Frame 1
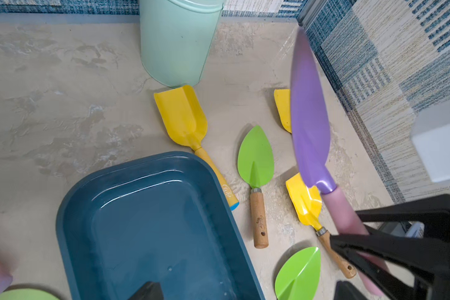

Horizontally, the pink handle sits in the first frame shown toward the right.
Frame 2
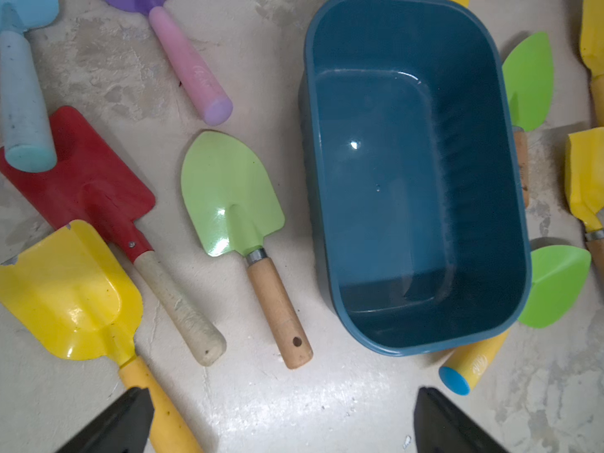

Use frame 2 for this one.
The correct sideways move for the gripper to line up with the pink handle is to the left.
